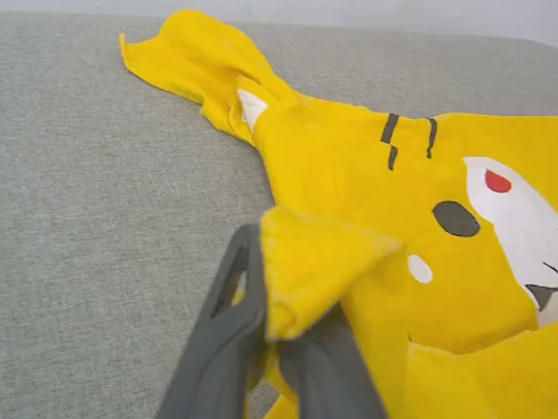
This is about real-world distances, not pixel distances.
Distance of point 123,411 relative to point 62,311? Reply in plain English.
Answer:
Roughly 5.0 cm.
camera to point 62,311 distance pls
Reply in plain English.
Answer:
I'd estimate 22.4 cm.
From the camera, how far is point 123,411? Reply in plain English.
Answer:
That's 20.9 cm.
